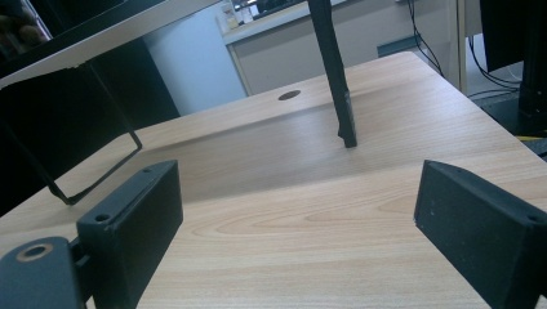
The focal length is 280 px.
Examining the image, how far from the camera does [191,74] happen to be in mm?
1956

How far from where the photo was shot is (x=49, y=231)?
1.103 feet

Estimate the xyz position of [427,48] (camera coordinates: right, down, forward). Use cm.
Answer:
(85.2, -58.6, 153.6)

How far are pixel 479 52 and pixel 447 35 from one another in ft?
0.810

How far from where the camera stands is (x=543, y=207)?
5.65 inches

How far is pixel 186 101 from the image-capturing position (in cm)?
207.3

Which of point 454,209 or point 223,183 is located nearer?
point 454,209

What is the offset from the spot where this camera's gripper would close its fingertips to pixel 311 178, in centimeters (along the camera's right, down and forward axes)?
(2.4, 1.4, 13.1)

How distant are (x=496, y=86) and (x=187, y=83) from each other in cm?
192.0

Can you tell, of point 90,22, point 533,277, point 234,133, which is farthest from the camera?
point 234,133

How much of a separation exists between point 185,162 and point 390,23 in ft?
5.125

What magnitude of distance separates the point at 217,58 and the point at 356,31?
89.0 cm

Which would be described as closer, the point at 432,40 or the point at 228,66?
the point at 432,40

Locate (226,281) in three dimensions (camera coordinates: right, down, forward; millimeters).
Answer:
(-29, 78, 172)

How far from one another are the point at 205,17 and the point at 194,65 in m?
0.322

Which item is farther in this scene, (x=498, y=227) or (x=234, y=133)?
(x=234, y=133)

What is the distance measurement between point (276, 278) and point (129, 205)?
0.117 meters

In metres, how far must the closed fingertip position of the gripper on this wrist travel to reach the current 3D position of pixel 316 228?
0.089

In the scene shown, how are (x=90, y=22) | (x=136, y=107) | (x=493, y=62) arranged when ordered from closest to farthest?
(x=90, y=22)
(x=493, y=62)
(x=136, y=107)

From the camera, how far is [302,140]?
320 mm

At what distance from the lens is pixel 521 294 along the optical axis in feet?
0.205

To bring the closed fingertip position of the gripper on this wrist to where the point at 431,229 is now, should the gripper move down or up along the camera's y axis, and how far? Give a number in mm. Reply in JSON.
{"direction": "down", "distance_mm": 18}

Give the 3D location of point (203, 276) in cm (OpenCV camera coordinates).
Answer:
(-4.6, 8.0, 18.2)

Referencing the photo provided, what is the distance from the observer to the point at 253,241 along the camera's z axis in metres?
0.196

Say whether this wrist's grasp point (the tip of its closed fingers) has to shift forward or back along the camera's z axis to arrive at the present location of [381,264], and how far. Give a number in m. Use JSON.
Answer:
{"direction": "forward", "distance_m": 0.034}

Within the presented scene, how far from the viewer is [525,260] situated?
6.0 centimetres

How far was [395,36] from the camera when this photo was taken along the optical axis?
1.559 m
